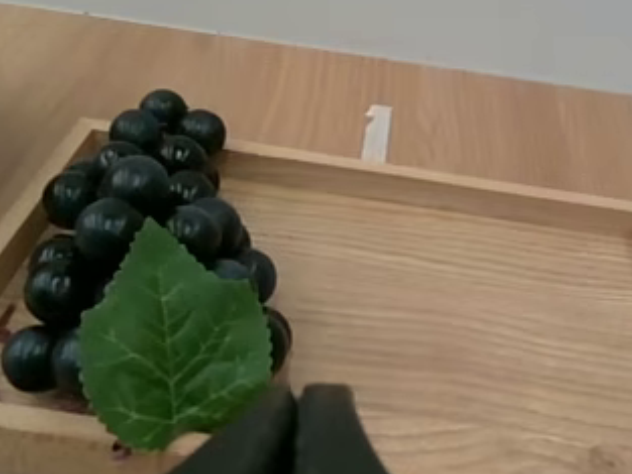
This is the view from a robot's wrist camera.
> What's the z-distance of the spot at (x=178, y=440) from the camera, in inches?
It's about 8.8 inches away.
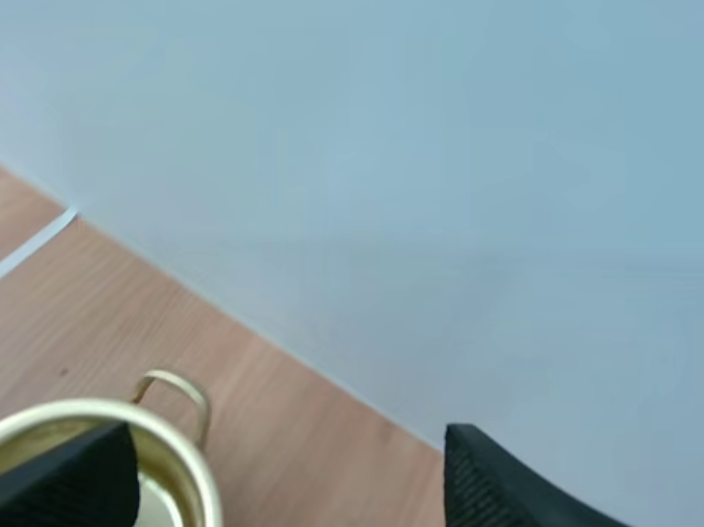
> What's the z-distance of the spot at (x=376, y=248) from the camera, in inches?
It's about 12.6 inches away.
